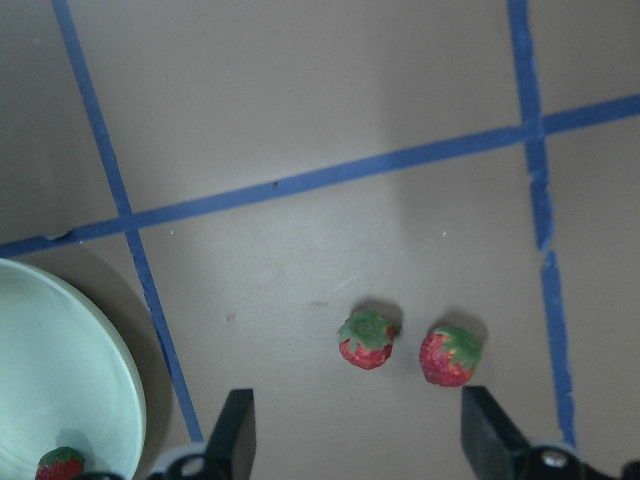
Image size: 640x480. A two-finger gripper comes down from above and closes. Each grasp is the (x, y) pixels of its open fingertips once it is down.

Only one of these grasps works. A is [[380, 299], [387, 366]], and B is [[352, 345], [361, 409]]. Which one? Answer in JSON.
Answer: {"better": "A", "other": "finger_hits_object"}

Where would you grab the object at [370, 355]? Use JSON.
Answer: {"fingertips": [[362, 285], [368, 381]]}

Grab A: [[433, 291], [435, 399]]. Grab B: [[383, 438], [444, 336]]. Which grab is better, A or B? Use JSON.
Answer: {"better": "A", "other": "finger_hits_object"}

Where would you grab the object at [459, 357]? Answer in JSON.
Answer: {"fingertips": [[421, 404], [476, 290]]}

